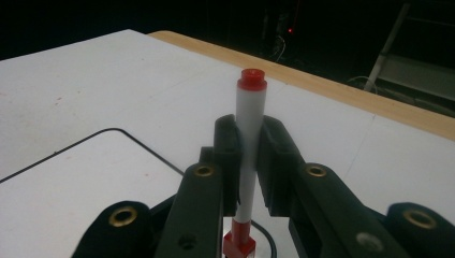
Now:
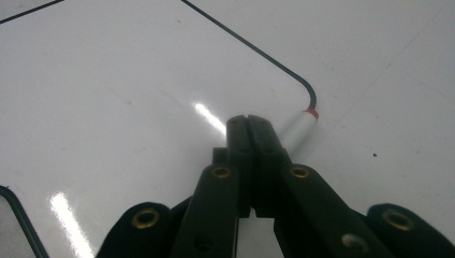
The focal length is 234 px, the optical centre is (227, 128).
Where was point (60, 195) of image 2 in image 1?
out of view
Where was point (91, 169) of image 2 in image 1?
out of view
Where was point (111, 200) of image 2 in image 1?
out of view
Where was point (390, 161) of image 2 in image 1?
out of view
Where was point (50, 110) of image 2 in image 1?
out of view
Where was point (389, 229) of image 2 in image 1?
on the gripper
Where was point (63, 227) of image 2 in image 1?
out of view
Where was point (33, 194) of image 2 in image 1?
out of view
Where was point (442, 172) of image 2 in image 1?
out of view
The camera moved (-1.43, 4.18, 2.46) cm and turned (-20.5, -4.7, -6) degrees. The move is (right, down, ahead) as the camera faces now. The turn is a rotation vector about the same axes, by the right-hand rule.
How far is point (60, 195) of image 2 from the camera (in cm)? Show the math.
In image 1: out of view, so can't triangulate
Depth by eye ≈ 10.9 cm
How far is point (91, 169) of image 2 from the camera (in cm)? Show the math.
In image 1: out of view, so can't triangulate
Depth by eye ≈ 11.6 cm
